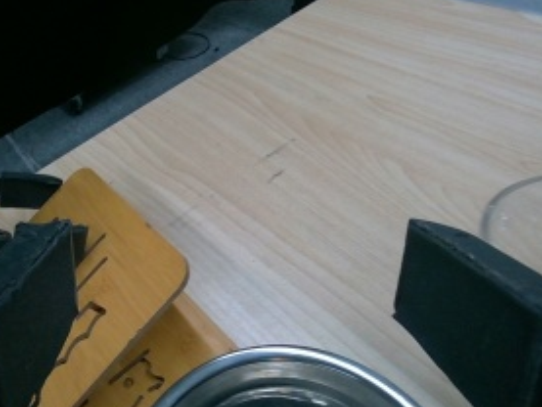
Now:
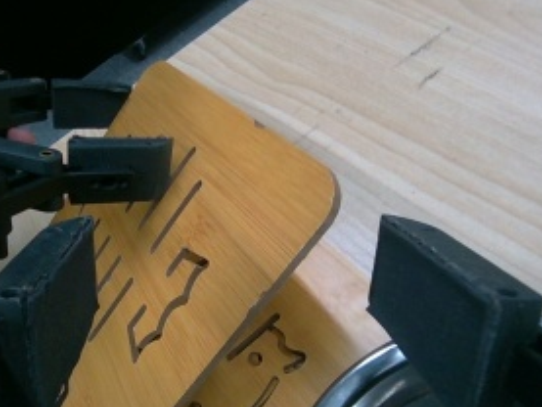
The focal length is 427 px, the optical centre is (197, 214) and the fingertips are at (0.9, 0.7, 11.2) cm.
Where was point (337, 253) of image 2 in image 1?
[195, 305]
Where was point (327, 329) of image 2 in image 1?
[181, 360]
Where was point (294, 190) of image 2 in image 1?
[163, 268]
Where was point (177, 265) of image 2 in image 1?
[84, 312]
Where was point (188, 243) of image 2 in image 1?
[94, 298]
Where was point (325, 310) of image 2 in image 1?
[181, 346]
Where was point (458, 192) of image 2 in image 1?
[282, 262]
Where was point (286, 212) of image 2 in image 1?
[157, 281]
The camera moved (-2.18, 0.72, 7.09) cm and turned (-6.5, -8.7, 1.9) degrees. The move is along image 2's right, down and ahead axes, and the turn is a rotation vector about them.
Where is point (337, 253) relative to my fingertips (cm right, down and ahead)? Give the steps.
Same point in image 1: (195, 305)
Lens distortion: small
Corrected for the turn = (195, 305) rotated by (6.5, 8.7, -1.9) degrees = (262, 255)
Disparity in x = 262 - 337 = -75 px
Pixels from centre = 262 - 197 = 65 px
Depth = (focal length * move right - pixels from centre * move ahead) / disparity = (427 * (-2.18) - 65 * 7.09) / (-75) = (-930.86 - 460.85) / (-75) = -1391.71 / (-75) = 18.6 cm
Right of the camera = (x - centre x) * depth / focal length = (337 - 197) * 18.6 / 427 = 6.1 cm
Down from the camera = (y - centre y) * depth / focal length = (253 - 214) * 18.6 / 427 = 1.7 cm
Offset = (right, down, depth) - fingertips = (6.1, 1.7, 18.6) - (0.9, 0.7, 11.2) = (5.2, 1.0, 7.4) cm
If I closed now, would that point be between the fingertips? no
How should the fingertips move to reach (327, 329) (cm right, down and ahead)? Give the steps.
Same point in image 1: (181, 360)
Lens distortion: small
Corrected for the turn = (181, 360) rotated by (6.5, 8.7, -1.9) degrees = (250, 308)
Disparity in x = 250 - 327 = -77 px
Pixels from centre = 250 - 197 = 53 px
Depth = (focal length * move right - pixels from centre * move ahead) / disparity = (427 * (-2.18) - 53 * 7.09) / (-77) = (-930.86 - 375.77) / (-77) = -1306.63 / (-77) = 17.0 cm
Right of the camera = (x - centre x) * depth / focal length = (327 - 197) * 17.0 / 427 = 5.2 cm
Down from the camera = (y - centre y) * depth / focal length = (329 - 214) * 17.0 / 427 = 4.6 cm
Offset = (right, down, depth) - fingertips = (5.2, 4.6, 17.0) - (0.9, 0.7, 11.2) = (4.3, 3.9, 5.8) cm
If I closed now, would that point be between the fingertips? no
